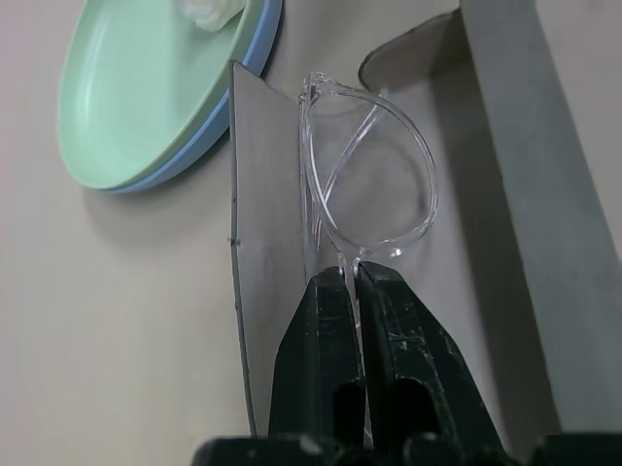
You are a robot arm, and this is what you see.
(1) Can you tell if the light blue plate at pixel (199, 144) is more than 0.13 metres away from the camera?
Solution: yes
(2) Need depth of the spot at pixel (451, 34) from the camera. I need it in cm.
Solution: 11.7 centimetres
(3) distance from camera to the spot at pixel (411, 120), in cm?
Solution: 13.5 centimetres
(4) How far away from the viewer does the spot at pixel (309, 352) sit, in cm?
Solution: 6.5 centimetres
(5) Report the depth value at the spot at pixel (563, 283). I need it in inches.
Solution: 3.2 inches
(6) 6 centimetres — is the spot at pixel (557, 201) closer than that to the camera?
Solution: no
